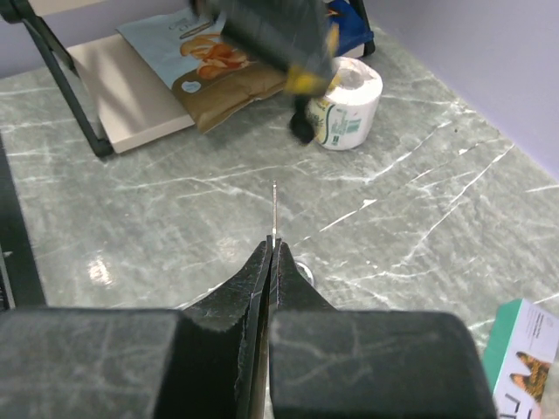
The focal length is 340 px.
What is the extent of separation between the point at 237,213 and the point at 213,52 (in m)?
0.27

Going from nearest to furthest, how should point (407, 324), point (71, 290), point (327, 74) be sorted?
point (407, 324) → point (327, 74) → point (71, 290)

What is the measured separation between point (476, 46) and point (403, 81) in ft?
0.40

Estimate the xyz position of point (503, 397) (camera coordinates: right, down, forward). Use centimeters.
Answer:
(21.6, 18.8, 33.7)

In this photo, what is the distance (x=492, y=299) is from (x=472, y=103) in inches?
14.03

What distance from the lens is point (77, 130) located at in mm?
528

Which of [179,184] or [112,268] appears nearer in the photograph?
[112,268]

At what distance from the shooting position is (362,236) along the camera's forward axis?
464 millimetres

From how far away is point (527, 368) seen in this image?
0.35m

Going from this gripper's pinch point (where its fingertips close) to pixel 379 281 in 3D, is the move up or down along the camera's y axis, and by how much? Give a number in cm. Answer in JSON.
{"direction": "down", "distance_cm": 7.5}

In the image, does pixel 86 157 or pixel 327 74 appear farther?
pixel 86 157

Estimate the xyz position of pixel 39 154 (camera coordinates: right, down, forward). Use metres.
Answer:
(-0.363, -0.078, 0.501)

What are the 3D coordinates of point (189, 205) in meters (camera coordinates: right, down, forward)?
(-0.133, -0.003, 0.473)

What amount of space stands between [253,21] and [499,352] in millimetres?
405

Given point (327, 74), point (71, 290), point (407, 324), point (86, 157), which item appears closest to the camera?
point (407, 324)

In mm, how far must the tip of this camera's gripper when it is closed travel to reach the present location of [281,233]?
311

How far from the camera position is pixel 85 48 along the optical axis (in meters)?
0.58

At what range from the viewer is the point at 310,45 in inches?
7.76

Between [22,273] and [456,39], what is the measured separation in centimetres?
73.6

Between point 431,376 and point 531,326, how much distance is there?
17.57 inches

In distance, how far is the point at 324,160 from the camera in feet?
1.72

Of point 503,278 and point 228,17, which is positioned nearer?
point 228,17

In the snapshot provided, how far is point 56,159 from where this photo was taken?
1.638 feet

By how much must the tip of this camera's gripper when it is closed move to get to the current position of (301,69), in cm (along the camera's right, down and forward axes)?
(1.5, -10.1, 5.4)

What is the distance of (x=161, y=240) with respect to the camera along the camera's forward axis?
44.5cm

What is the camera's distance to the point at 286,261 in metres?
0.12

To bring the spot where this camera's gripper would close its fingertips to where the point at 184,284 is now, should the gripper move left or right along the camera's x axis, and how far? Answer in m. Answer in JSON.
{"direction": "left", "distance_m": 0.118}
